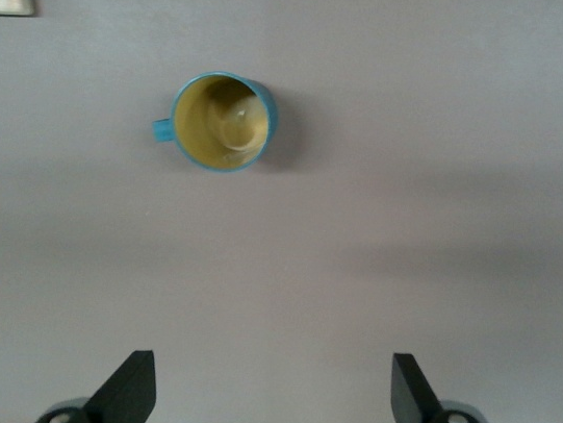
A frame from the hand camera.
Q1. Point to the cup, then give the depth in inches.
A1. (222, 122), 16.9 inches

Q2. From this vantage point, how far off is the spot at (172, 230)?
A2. 18.6 inches or so.

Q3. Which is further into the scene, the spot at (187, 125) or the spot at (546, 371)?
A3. The spot at (546, 371) is further away.

